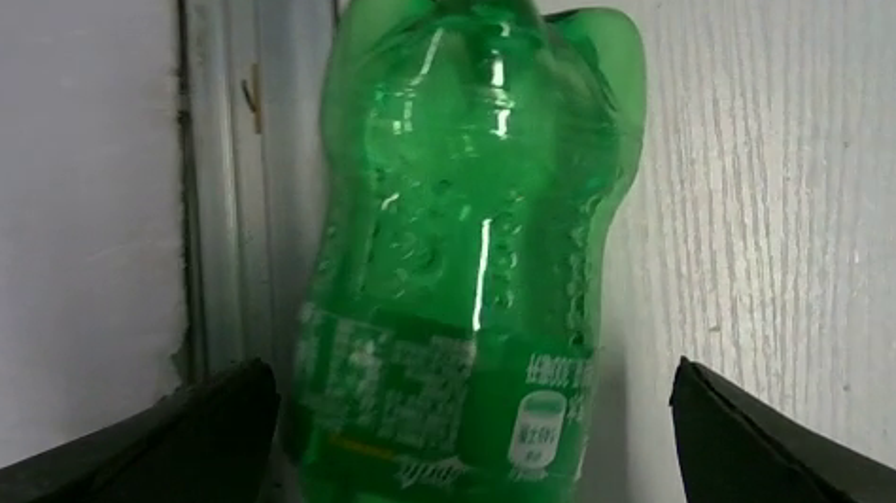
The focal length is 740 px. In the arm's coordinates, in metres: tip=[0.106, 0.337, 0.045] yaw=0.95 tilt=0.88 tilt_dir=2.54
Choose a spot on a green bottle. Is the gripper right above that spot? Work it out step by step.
Green bottle: at (456, 381)
Going straight down, the gripper lands at: (472, 379)
Gap right in the picture ≈ -0.001 m
Gap up in the picture ≈ 0.003 m
Picture right, in the arm's axes = (cos(yaw), sin(yaw)) = (cos(0.95), sin(0.95)) = (0.582, 0.813)
Picture up, in the arm's axes = (-sin(yaw), cos(yaw)) = (-0.813, 0.582)
Move = gap right · picture right + gap up · picture up = -0.001 · (0.582, 0.813) + 0.003 · (-0.813, 0.582) = (-0.003, 0.001) m
Target = tip + move = (0.106, 0.337) + (-0.003, 0.001) = (0.103, 0.338) m
Distance to move = √((-0.003)² + 0.001²) = 0.003 m
Lined up (within 0.02 m)? 0.003 < 0.02, so yes
